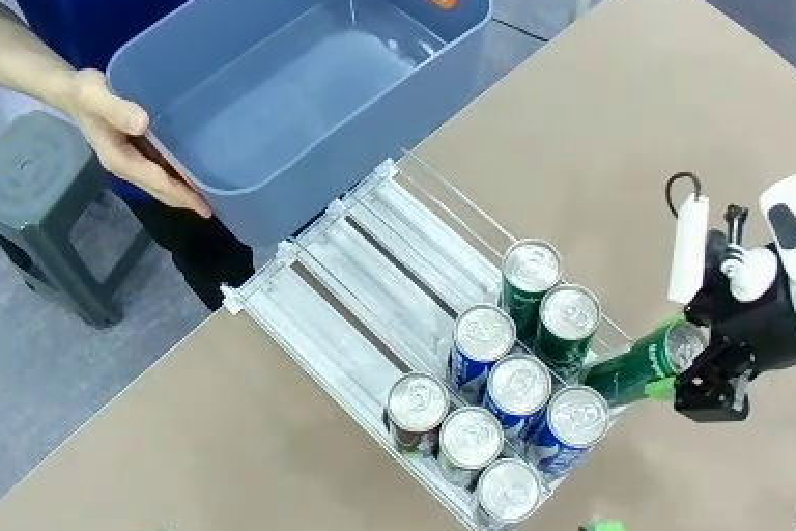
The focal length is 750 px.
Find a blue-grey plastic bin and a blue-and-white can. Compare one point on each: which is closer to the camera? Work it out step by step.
Blue-grey plastic bin: pixel (328, 54), depth ≈ 66.3 cm
Blue-and-white can: pixel (577, 417), depth ≈ 57.9 cm
Depths: 57.9 < 66.3
Closer to the camera: blue-and-white can
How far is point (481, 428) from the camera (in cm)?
59.8
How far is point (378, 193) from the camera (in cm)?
82.2
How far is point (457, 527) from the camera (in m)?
0.690
